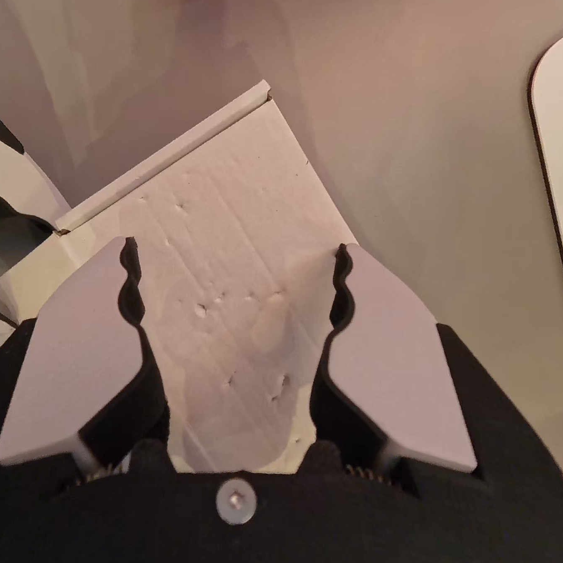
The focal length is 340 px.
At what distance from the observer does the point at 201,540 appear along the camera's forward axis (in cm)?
4.5

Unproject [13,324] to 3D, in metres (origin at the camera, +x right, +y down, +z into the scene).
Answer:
(-0.126, 0.020, 0.142)

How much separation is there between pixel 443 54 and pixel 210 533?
239 millimetres

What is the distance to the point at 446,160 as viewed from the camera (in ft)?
0.666

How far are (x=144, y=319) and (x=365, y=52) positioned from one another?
0.601ft

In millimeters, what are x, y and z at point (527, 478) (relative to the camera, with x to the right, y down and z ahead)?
(40, 33, 64)

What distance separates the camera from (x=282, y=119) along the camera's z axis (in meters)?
0.136

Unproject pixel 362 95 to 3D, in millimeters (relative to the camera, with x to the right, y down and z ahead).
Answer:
(43, -104, 191)

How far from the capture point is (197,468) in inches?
5.83

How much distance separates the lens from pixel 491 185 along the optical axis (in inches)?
8.22

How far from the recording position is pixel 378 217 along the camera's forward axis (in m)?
0.202

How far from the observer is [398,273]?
208 millimetres

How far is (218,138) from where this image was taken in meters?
0.133

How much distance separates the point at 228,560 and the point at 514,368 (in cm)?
23.1

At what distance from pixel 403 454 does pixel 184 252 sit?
10.5 centimetres

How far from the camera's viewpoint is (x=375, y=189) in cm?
19.9

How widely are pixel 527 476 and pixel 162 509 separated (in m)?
0.060
